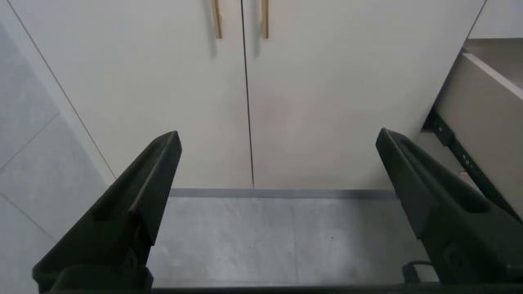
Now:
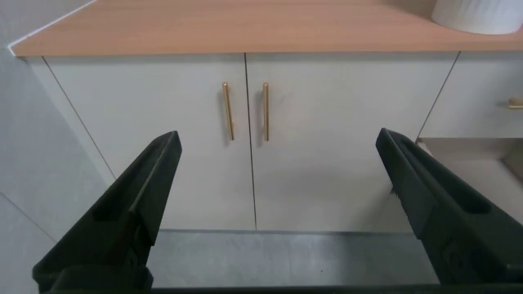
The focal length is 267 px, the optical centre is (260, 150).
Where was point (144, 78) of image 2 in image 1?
out of view
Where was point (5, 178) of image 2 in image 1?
out of view
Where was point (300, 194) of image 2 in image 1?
[307, 134]
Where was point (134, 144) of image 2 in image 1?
[94, 52]
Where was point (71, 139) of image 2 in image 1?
[7, 40]
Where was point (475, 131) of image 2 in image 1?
out of view
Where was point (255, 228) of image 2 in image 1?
[252, 186]
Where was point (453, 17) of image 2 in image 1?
out of view
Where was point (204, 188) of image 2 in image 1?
[188, 124]
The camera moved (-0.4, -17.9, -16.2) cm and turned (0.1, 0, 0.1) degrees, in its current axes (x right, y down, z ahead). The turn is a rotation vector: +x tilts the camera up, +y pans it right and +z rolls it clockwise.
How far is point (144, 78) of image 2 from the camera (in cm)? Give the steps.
Match in image 1: out of view, so can't triangulate
Depth by eye ≈ 55.7 cm
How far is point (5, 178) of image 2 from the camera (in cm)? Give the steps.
Match in image 1: out of view, so can't triangulate
Depth by eye ≈ 50.3 cm
